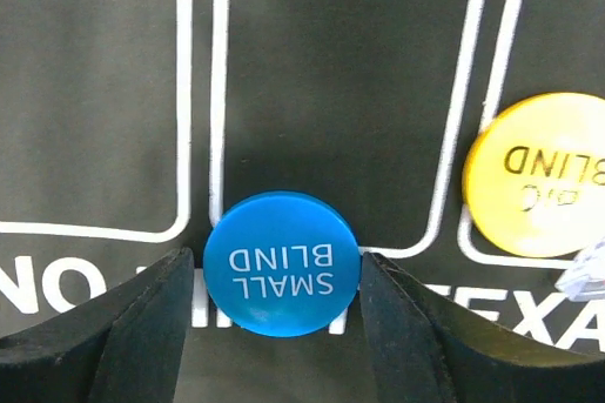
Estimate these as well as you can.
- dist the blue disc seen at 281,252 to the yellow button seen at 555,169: 3.3 inches
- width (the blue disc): 1.9 inches
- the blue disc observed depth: 5.5 inches
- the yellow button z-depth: 5.2 inches
